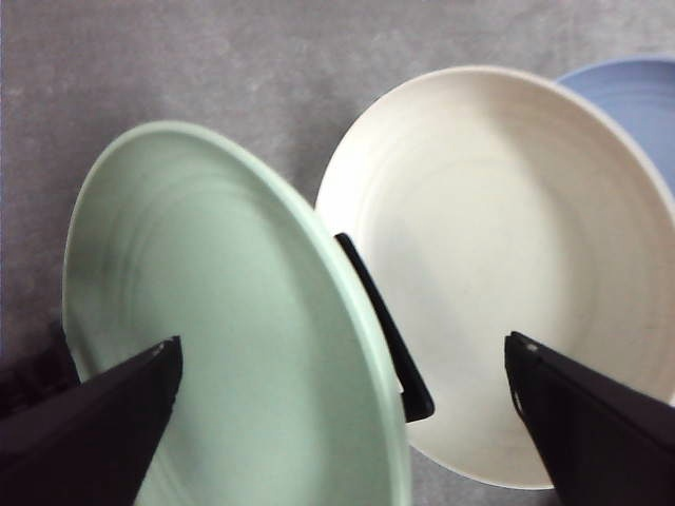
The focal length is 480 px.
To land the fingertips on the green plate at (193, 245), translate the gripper 58 millimetres left, 11 millimetres up and 58 millimetres forward.
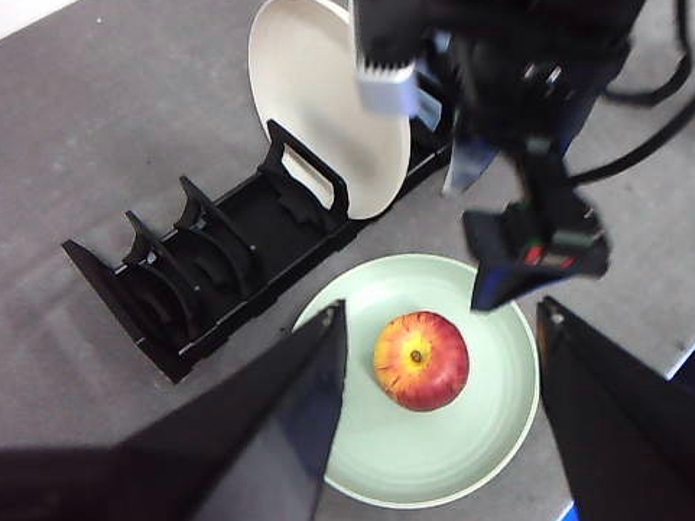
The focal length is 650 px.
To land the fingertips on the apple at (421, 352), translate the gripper 16 millimetres left, 200 millimetres down and 280 millimetres forward.
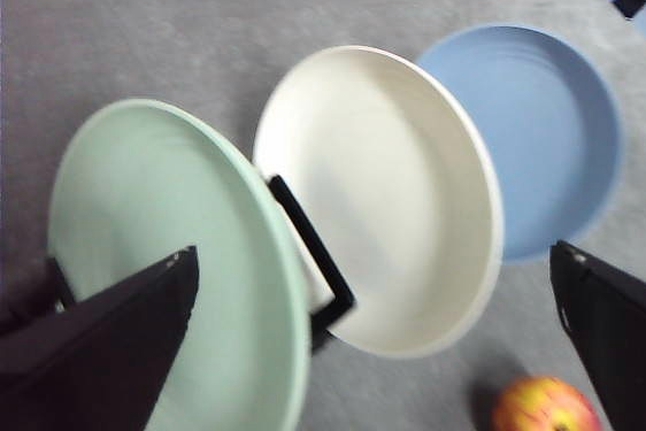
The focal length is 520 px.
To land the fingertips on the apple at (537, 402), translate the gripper 111 millimetres right, 215 millimetres down and 165 millimetres forward.
